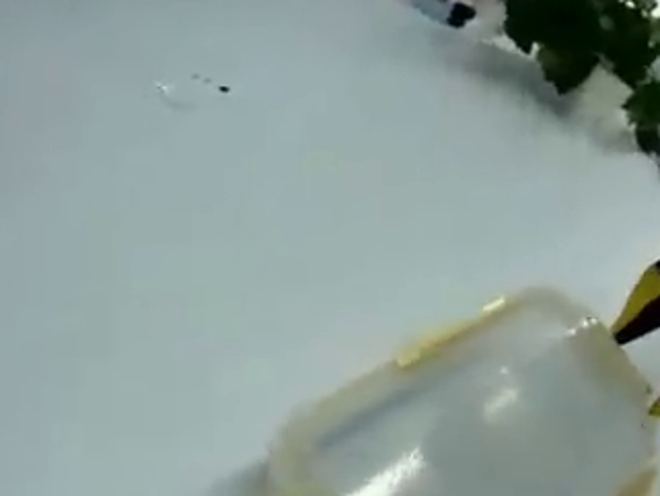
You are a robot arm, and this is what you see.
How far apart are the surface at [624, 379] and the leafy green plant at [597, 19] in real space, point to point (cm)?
55

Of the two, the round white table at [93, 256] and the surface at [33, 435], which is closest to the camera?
surface at [33, 435]

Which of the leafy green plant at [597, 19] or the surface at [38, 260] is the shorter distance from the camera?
surface at [38, 260]

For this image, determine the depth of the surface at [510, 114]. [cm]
54

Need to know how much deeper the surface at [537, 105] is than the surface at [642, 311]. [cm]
43

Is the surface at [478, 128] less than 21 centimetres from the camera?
No.

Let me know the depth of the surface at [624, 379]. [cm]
18

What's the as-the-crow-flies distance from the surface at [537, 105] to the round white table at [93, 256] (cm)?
64

